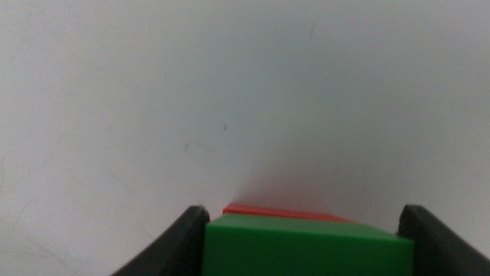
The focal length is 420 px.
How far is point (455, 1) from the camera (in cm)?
22.6
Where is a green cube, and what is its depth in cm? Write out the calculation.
Position in the image: (272, 254)
Edge pixels: (203, 253), (412, 253)
Size in pixels = 412 - 203 = 209 px
True size: about 5.1 cm
Depth = focal length * true size / size in pixels = 420 * 5.1 / 209 = 10.2 cm
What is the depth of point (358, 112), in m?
0.210
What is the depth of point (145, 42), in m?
0.205
